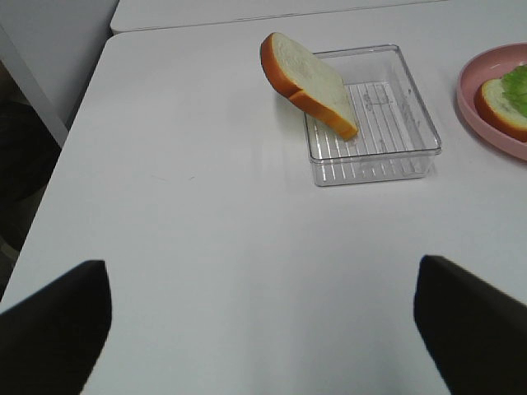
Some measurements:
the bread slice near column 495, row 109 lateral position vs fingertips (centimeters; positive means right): 26.9
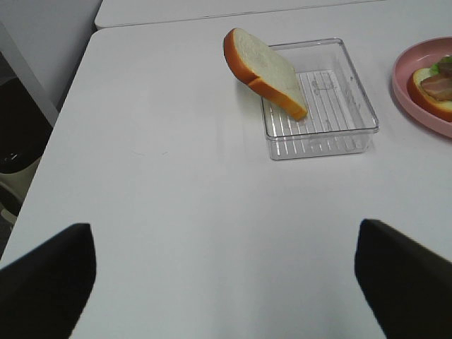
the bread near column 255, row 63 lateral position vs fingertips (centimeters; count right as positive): 4.4
